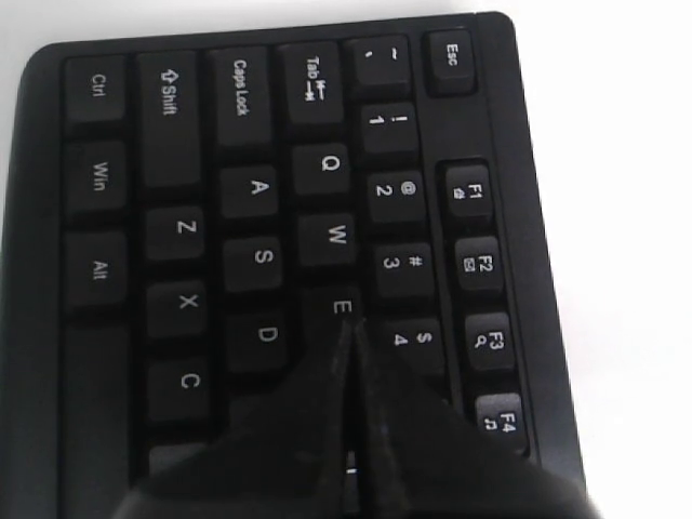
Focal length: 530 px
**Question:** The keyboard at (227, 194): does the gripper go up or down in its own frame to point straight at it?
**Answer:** Up.

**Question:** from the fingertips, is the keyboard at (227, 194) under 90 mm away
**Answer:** Yes.

